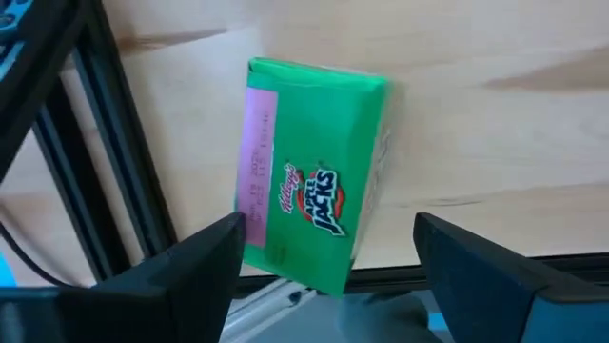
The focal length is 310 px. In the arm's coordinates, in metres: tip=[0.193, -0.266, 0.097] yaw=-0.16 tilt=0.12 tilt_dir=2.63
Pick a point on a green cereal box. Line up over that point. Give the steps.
Green cereal box: pixel (309, 176)
Going straight down, the gripper lands at: (335, 228)
Error right in the picture ~ -0.008 m
Error up in the picture ~ 0.021 m
Picture right, in the arm's axes = (cos(yaw), sin(yaw)) = (cos(-0.16), sin(-0.16)) = (0.987, -0.159)
Picture up, in the arm's axes = (-sin(yaw), cos(yaw)) = (0.159, 0.987)
Move = error right * picture right + error up * picture up = -0.008 * (0.987, -0.159) + 0.021 * (0.159, 0.987) = (-0.005, 0.022) m
Goal = tip + move = (0.193, -0.266) + (-0.005, 0.022) = (0.188, -0.244) m
Length of the move = sqrt((-0.005)**2 + 0.022**2) = 0.023 m
Lined up to begin with (within 0.02 m)? 0.023 >= 0.02, so no
